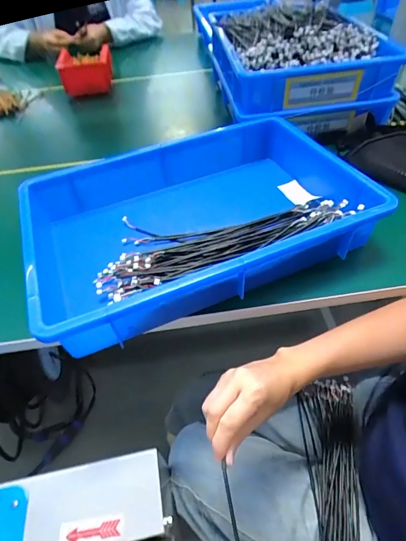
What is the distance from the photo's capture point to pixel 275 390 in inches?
12.76

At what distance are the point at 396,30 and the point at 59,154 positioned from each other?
136.4 cm

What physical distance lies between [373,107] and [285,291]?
0.40 m

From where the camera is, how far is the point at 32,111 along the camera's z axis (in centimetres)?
131.2

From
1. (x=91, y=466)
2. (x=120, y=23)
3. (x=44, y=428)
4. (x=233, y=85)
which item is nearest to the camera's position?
(x=91, y=466)

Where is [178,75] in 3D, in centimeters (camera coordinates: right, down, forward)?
(-7.1, -56.2, 94.5)

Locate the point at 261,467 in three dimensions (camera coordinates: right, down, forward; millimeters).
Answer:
(78, 263, 438)

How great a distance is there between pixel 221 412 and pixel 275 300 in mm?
148

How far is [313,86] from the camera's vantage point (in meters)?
0.54

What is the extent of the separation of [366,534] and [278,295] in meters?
0.30

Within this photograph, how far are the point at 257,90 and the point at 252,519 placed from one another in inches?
27.28

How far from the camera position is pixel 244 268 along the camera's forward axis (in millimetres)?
350

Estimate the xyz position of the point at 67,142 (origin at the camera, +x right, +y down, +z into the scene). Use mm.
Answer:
(-595, -562, 1438)

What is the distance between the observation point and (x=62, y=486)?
38.9cm

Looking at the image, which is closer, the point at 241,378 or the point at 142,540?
the point at 241,378

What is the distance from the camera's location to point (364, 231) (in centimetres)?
40.6

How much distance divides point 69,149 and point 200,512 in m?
1.47

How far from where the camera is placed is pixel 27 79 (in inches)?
49.01

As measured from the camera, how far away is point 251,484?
0.43 meters

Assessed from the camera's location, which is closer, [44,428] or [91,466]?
[91,466]

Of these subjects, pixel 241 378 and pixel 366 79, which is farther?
pixel 366 79

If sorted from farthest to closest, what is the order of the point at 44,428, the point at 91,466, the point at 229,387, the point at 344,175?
the point at 44,428
the point at 344,175
the point at 91,466
the point at 229,387

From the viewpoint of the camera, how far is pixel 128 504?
37.4cm
